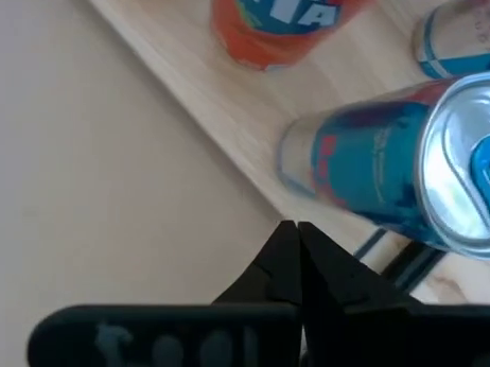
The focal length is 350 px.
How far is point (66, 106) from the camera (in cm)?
20.3
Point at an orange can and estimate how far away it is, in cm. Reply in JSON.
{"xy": [273, 18], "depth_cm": 13.3}
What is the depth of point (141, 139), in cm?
21.5
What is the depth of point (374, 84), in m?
0.232
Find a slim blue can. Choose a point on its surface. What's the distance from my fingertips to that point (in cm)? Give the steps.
Where the fingertips would meet: pixel (298, 236), depth ≈ 10.9 cm
Slim blue can: pixel (440, 158), depth ≈ 9.0 cm
Forward = object depth - fingertip depth = 9.0 - 10.9 = -1.9 cm
Right of the fingertips ≈ 3.6 cm
Down from the fingertips ≈ -2.4 cm
Distance = √(forward² + right² + down²) = √((-1.9)² + 3.6² + (-2.4)²) = 4.7 cm
